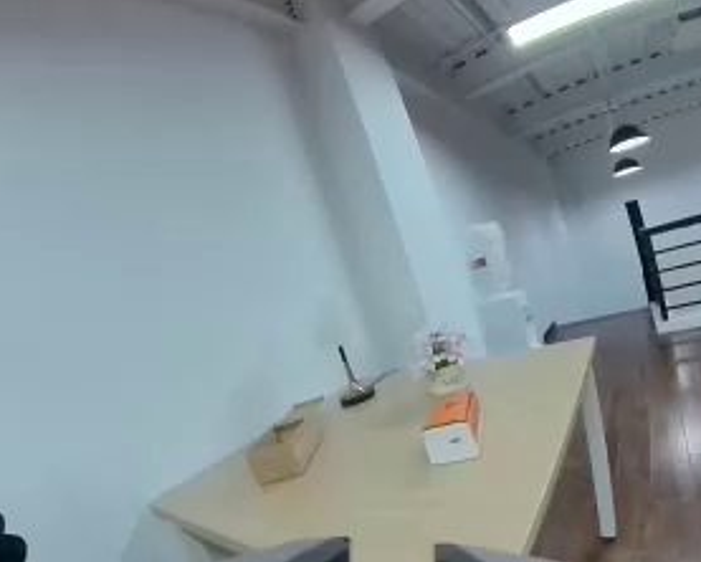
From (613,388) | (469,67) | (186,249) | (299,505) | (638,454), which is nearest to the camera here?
(299,505)

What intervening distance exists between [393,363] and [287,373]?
0.663 meters

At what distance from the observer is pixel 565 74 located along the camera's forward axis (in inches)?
159.03

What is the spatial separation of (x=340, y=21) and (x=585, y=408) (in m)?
2.239

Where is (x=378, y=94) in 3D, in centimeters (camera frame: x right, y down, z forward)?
(13.6, -102.1, 205.5)

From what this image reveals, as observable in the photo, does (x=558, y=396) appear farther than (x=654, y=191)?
No

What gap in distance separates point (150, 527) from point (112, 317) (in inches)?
23.80

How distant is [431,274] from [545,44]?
2731mm

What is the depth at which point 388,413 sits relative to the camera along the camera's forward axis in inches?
39.83

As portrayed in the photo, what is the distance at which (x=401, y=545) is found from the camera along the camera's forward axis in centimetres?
42.3

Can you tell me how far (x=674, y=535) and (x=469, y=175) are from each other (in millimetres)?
3240

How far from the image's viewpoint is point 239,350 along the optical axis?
4.255 feet

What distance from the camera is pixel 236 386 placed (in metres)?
1.244

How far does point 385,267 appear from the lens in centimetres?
186.0

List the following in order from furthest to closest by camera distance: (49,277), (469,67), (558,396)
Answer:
(469,67) → (49,277) → (558,396)

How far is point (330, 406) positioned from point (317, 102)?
1.522 metres

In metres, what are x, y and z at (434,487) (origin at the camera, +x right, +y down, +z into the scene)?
(0.131, 0.330, 0.545)

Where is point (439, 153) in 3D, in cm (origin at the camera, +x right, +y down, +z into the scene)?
(72.3, -109.1, 316.9)

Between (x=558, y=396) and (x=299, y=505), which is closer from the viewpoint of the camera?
(x=299, y=505)

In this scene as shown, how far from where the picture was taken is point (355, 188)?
1.905 meters

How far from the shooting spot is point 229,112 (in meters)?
1.580

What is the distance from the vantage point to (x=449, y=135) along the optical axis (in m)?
3.425

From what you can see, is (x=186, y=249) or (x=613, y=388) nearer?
(x=186, y=249)
